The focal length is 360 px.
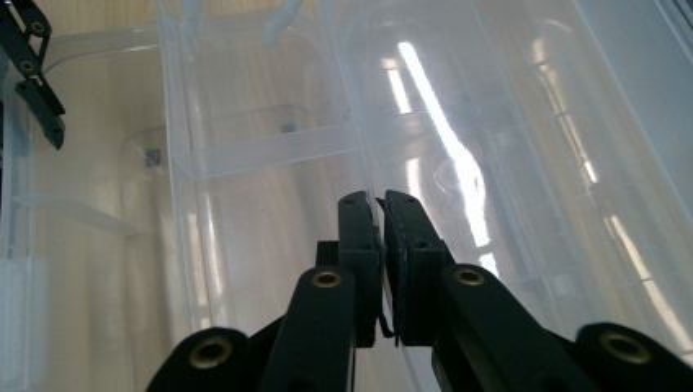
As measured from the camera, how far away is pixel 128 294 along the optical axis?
0.885ft

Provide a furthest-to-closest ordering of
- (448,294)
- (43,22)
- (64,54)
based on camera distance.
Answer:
(64,54)
(43,22)
(448,294)

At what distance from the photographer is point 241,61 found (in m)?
0.338

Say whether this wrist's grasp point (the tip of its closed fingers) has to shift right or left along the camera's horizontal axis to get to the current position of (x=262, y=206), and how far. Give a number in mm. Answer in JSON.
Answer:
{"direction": "left", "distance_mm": 79}

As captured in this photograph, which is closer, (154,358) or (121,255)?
(154,358)

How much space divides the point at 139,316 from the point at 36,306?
8.8cm

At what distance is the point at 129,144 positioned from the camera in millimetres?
307

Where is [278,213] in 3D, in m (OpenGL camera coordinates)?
(-0.056, -0.015, -0.298)

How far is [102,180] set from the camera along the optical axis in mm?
296

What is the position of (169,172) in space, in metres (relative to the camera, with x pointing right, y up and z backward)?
(-0.150, 0.020, -0.301)

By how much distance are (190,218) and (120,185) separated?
0.068 meters

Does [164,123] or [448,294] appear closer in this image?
[448,294]

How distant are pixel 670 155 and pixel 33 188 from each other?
1.668 feet

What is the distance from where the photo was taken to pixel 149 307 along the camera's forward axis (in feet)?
0.880

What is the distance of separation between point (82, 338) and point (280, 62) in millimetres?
279

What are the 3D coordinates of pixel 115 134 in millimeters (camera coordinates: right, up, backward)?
(-202, 54, -309)

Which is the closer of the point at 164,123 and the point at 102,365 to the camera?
the point at 102,365

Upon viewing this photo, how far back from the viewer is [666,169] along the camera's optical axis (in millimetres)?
333

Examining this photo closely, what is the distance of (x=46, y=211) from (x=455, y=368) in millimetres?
239

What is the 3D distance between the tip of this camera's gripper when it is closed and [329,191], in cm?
19.6

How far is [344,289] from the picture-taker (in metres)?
0.067

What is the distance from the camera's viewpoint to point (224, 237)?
0.289 meters

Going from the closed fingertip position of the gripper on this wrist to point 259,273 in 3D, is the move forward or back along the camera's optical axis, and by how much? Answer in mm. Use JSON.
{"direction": "forward", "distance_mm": 169}

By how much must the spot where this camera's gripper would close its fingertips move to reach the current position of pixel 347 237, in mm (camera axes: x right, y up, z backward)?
(-8, -3, 28)

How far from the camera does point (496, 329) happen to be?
56 mm

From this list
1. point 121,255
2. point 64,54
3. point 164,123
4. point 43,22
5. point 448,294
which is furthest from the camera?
point 164,123

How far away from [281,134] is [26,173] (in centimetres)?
17.7
